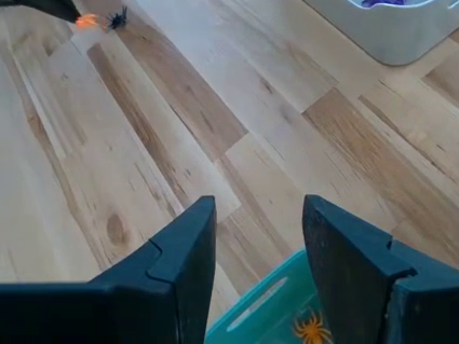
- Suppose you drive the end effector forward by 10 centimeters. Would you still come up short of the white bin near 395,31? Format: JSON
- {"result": true}
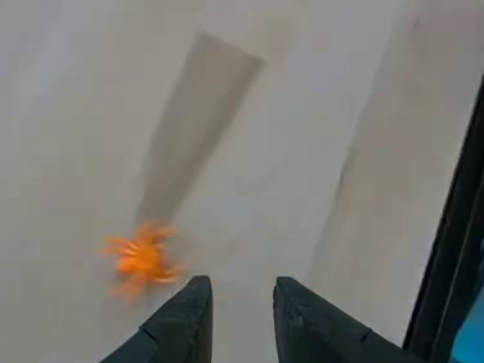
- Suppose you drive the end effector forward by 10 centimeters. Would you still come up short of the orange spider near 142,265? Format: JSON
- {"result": false}
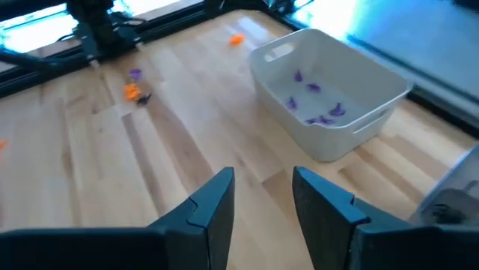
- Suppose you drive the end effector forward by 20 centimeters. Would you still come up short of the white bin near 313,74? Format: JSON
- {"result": true}
